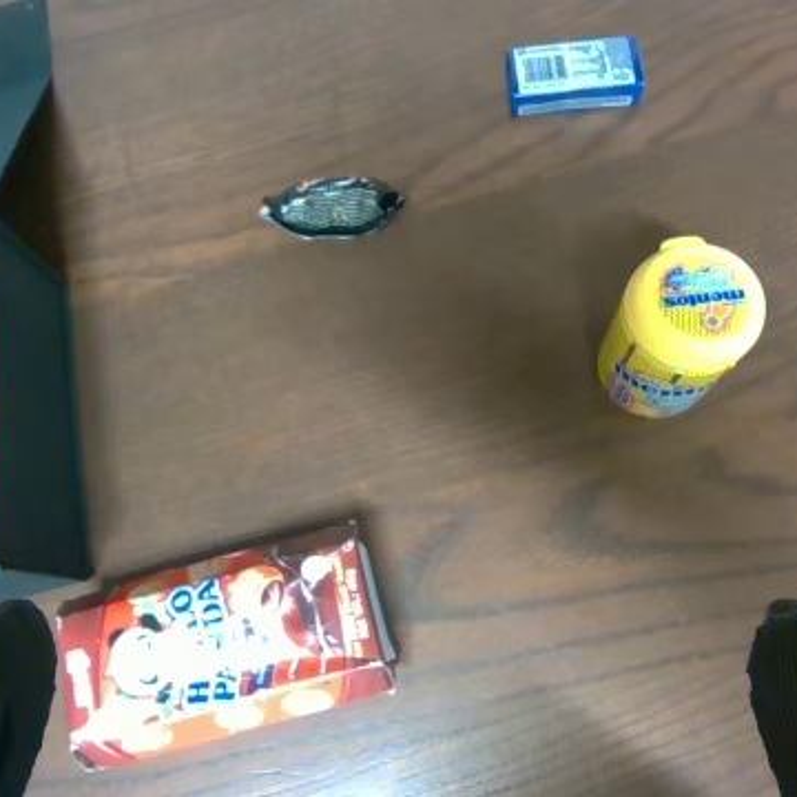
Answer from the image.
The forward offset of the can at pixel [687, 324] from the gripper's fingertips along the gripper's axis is 20.7 cm.
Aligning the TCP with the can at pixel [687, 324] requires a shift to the right.
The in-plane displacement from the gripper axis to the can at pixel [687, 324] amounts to 11.6 cm to the right and 2.4 cm down.
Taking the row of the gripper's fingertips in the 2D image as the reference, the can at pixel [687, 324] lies above it.
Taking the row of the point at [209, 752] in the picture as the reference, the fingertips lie above it.
